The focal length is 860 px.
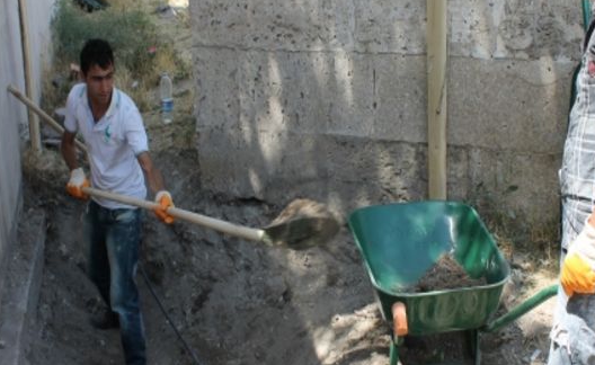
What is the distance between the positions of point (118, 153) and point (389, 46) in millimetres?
1672

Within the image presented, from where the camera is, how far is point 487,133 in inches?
195

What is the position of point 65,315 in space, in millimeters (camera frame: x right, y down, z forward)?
(-1422, 820, 5358)

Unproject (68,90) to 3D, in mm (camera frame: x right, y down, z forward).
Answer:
(-2014, -808, 7635)

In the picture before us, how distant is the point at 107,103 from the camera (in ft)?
15.1

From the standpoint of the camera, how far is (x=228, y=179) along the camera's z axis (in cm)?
580

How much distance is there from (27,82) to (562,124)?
3.69m

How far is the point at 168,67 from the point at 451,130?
12.1 feet

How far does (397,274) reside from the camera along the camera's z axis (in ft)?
14.2

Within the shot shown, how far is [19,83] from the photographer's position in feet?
20.7

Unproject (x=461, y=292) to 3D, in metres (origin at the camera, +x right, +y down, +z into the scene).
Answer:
(0.70, 0.47, 3.65)

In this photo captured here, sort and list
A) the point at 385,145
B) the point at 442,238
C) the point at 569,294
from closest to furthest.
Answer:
the point at 569,294, the point at 442,238, the point at 385,145

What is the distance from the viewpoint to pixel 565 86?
471 cm

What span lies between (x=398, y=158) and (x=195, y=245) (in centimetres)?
149

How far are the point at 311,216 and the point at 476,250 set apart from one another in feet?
2.97

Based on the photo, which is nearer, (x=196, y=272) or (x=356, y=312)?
(x=356, y=312)

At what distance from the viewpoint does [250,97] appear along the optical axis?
5.51 m

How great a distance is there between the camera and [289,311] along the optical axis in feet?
16.7

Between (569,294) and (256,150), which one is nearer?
(569,294)

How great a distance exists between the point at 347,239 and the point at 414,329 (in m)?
1.62

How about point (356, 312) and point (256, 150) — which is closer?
point (356, 312)

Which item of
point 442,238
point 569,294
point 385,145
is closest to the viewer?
point 569,294

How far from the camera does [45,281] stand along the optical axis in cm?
549
